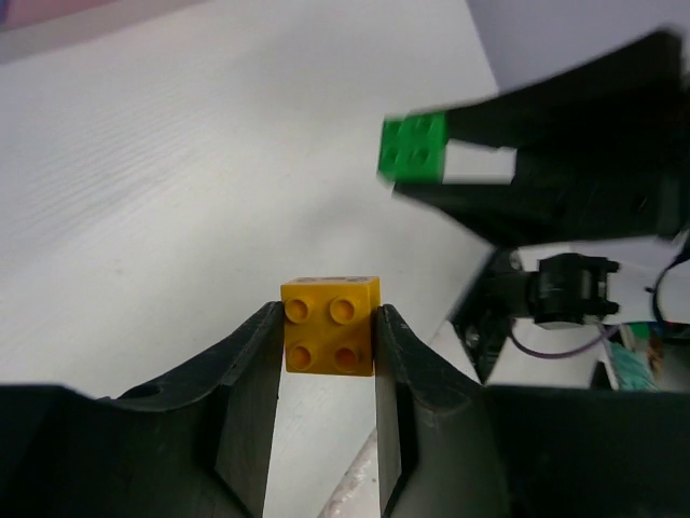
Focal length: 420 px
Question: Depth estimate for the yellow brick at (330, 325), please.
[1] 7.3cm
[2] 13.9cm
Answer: [2]

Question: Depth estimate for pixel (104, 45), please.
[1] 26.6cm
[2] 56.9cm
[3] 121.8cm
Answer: [1]

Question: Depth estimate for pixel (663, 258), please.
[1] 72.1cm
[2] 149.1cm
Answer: [1]

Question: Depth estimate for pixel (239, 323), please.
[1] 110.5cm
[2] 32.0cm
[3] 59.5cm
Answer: [2]

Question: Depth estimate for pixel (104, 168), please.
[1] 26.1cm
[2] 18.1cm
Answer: [1]

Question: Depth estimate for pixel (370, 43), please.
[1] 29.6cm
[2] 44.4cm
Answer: [2]

